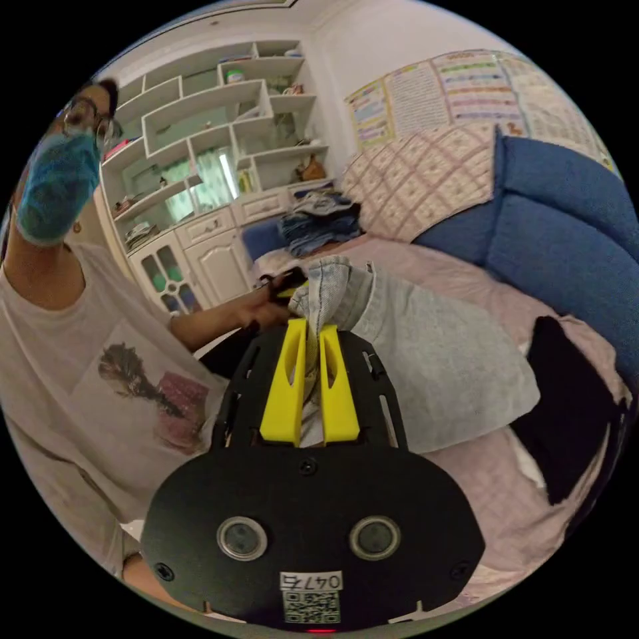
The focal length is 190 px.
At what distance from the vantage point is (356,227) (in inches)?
71.21

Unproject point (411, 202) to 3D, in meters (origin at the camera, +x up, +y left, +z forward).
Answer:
(1.008, -0.706, 1.225)

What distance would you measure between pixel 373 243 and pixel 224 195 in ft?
9.091

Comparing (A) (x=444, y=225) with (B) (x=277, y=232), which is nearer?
(A) (x=444, y=225)

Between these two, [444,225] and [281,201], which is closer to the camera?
[444,225]

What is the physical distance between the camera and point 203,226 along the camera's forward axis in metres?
2.280

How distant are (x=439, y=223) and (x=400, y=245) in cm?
40.6

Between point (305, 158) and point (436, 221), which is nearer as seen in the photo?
point (436, 221)

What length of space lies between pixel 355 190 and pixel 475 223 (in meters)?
1.443

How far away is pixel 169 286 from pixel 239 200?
1775mm

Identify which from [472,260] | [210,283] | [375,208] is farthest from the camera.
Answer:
[210,283]

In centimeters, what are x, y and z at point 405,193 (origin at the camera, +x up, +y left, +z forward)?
(111.6, -68.1, 125.3)

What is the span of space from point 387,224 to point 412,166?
583mm

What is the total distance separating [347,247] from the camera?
170.6cm

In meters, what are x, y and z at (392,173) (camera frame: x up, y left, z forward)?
(1.402, -0.629, 1.311)

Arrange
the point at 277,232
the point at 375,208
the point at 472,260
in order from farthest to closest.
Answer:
the point at 277,232
the point at 375,208
the point at 472,260

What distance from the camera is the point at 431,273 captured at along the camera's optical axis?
3.318 ft

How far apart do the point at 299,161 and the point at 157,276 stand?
135.03 inches

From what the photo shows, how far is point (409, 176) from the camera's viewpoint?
116.8cm

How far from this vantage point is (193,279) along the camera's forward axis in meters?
2.568

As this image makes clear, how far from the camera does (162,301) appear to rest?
247.9 cm

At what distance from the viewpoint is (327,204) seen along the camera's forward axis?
1651 millimetres

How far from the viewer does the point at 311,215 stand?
1.649 metres
